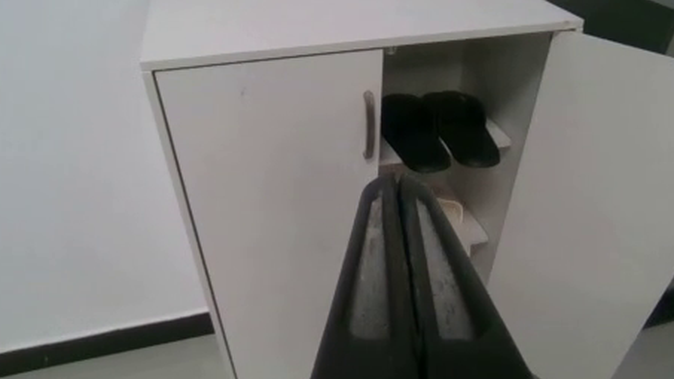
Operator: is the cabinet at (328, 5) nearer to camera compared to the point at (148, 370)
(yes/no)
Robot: Yes.
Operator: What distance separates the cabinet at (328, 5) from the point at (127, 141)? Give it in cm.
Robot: 39.9 cm.
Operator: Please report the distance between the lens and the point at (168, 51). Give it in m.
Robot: 0.463 m.
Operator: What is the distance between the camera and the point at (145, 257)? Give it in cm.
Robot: 92.2 cm.
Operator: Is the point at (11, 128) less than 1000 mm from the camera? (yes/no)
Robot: Yes.
